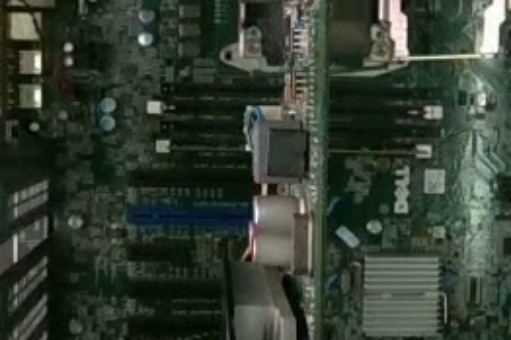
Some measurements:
Operator: Tell me how wide the small silver heatsink is. In millimetres, please. Answer in JSON.
Robot: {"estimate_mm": 43}
